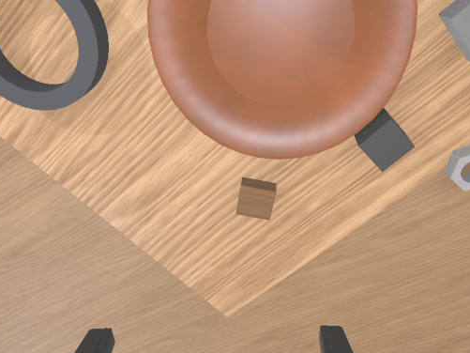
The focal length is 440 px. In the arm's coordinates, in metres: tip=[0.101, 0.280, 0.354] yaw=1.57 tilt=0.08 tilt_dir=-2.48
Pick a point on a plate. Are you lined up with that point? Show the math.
Plate: at (280, 68)
Spot straight below the gripper: (262, 65)
Error right in the picture ≈ 0.015 m
Error up in the picture ≈ -0.002 m
Picture right, in the arm's axes = (cos(yaw), sin(yaw)) = (cos(1.57), sin(1.57)) = (0.001, 1.000)
Picture up, in the arm's axes = (-sin(yaw), cos(yaw)) = (-1.000, 0.001)
Move = error right · picture right + error up · picture up = 0.015 · (0.001, 1.000) + (-0.002) · (-1.000, 0.001) = (0.002, 0.015) m
New position = tip + move = (0.101, 0.280) + (0.002, 0.015) = (0.103, 0.295) m
Distance to move = √(0.002² + 0.015²) = 0.015 m
Lined up (within 0.02 m)? 0.015 < 0.02, so yes
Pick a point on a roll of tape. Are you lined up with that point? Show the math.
Roll of tape: at (13, 80)
Spot straight below the gripper: (262, 65)
Error right in the picture ≈ -0.194 m
Error up in the picture ≈ -0.008 m
Picture right, in the arm's axes = (cos(yaw), sin(yaw)) = (cos(1.57), sin(1.57)) = (0.001, 1.000)
Picture up, in the arm's axes = (-sin(yaw), cos(yaw)) = (-1.000, 0.001)
Move = error right · picture right + error up · picture up = -0.194 · (0.001, 1.000) + (-0.008) · (-1.000, 0.001) = (0.008, -0.194) m
New position = tip + move = (0.101, 0.280) + (0.008, -0.194) = (0.109, 0.086) m
Distance to move = √(0.008² + (-0.194)²) = 0.194 m
Lined up (within 0.02 m)? 0.194 ≥ 0.02, so no
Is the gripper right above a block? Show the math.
Block: at (384, 141)
Spot straight below the gripper: (262, 65)
Error right in the picture ≈ 0.096 m
Error up in the picture ≈ -0.051 m
Picture right, in the arm's axes = (cos(yaw), sin(yaw)) = (cos(1.57), sin(1.57)) = (0.001, 1.000)
Picture up, in the arm's axes = (-sin(yaw), cos(yaw)) = (-1.000, 0.001)
Move = error right · picture right + error up · picture up = 0.096 · (0.001, 1.000) + (-0.051) · (-1.000, 0.001) = (0.051, 0.096) m
New position = tip + move = (0.101, 0.280) + (0.051, 0.096) = (0.152, 0.376) m
Distance to move = √(0.051² + 0.096²) = 0.109 m
Lined up (within 0.02 m)? 0.109 ≥ 0.02, so no
